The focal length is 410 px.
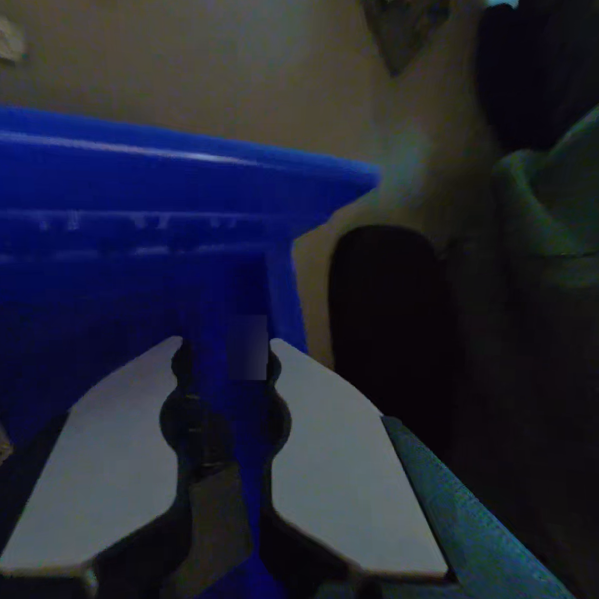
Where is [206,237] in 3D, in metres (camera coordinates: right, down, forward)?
(-0.032, -0.018, 0.133)

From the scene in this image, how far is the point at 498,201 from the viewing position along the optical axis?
38.5 centimetres

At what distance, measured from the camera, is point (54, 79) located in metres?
0.167

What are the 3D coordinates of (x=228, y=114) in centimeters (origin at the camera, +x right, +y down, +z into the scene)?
(-4.2, -9.3, 23.4)

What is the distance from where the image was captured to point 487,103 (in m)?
0.489

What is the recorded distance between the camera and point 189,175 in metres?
0.091

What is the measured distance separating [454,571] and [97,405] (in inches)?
2.99

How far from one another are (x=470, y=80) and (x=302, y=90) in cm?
25.9

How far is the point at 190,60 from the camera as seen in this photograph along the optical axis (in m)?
0.220

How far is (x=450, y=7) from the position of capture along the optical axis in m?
0.444

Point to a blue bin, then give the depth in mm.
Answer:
[58, 178], 74 mm

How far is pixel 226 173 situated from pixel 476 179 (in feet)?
1.372

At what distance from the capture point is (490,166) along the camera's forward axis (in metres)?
0.496

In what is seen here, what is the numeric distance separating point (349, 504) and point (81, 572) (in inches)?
1.78

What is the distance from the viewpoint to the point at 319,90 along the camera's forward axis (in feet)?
0.967
